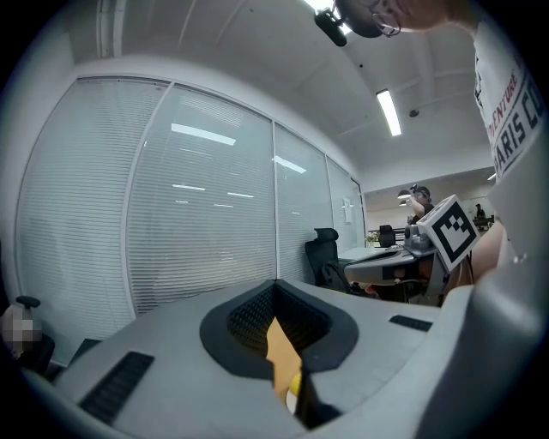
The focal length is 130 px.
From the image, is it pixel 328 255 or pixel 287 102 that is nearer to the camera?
pixel 328 255

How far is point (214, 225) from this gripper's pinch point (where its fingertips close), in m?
0.819

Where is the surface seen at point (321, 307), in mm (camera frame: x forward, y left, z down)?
(66, -28, 53)

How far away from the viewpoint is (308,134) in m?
1.745

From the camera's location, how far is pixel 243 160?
1.004 metres

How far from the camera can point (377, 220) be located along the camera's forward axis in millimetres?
3585

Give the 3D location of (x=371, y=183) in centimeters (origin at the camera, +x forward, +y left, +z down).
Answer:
(303.3, -269.3, -94.6)

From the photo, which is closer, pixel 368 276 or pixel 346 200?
pixel 368 276

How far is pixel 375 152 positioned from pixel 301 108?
8.983 feet

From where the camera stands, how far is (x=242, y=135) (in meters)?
1.020

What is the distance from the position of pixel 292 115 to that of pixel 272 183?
126.3 centimetres

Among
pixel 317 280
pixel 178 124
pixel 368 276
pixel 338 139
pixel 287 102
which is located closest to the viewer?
pixel 368 276

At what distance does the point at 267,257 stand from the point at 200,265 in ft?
1.702

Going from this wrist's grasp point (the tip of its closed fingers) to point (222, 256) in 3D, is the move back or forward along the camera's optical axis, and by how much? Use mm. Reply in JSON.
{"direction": "forward", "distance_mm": 717}

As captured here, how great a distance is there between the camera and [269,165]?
1.172 m

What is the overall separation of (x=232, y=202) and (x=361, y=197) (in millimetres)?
3536

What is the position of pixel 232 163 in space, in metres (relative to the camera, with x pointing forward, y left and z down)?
(0.941, 0.332, -0.428)

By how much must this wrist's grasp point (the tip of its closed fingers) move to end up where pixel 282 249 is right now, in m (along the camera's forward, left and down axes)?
(1.033, -0.065, 0.227)

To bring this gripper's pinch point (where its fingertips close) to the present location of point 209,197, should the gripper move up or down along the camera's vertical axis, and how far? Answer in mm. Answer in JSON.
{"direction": "up", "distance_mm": 191}

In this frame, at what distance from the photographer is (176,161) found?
2.258 ft

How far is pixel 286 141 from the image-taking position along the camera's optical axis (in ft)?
4.486

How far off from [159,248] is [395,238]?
13.654ft

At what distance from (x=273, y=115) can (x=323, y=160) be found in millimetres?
1037

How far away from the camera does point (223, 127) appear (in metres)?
0.911

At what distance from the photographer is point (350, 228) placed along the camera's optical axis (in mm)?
2271

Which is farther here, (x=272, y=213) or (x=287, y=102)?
(x=287, y=102)

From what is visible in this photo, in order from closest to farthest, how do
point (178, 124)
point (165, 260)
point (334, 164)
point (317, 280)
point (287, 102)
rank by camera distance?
point (165, 260), point (178, 124), point (317, 280), point (287, 102), point (334, 164)
